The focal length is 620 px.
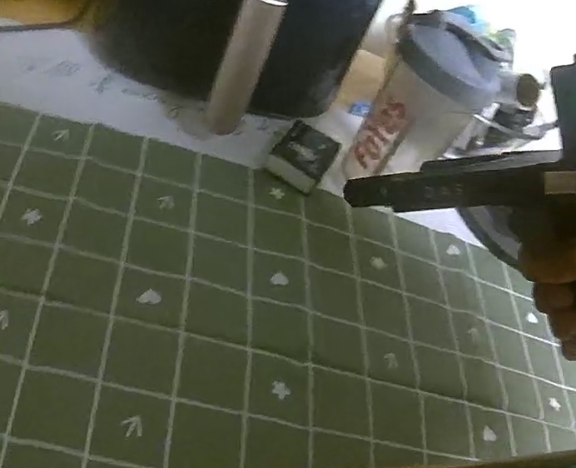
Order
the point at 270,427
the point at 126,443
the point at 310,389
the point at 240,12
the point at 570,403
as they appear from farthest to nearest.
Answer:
the point at 570,403
the point at 240,12
the point at 310,389
the point at 270,427
the point at 126,443

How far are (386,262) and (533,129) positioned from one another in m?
0.263

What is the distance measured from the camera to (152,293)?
0.404 m

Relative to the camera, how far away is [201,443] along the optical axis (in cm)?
34.8

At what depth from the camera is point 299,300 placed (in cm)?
45.7

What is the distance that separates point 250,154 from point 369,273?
147mm

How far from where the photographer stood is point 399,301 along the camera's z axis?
503mm

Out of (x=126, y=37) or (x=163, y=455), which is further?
(x=126, y=37)

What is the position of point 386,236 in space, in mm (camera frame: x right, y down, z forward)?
(89, 1, 553)

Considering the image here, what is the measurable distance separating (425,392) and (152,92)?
35.1 centimetres

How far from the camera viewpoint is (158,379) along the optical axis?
36.3 centimetres

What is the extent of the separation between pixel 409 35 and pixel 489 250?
0.813 ft

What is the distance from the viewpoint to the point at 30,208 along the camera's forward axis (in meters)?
0.409

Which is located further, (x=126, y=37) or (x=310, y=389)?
(x=126, y=37)

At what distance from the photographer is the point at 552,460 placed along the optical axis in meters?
0.240

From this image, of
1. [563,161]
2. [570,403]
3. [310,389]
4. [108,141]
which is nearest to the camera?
[563,161]

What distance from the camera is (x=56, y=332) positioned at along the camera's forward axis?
1.162 feet

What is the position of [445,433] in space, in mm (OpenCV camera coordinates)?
(121, 141, 434)

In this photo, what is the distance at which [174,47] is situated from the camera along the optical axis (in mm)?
519

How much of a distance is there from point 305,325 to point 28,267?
197 millimetres

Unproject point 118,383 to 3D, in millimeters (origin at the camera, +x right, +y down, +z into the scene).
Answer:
(-100, 88, 350)

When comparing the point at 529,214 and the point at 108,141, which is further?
the point at 108,141

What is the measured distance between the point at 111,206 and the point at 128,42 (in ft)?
0.587
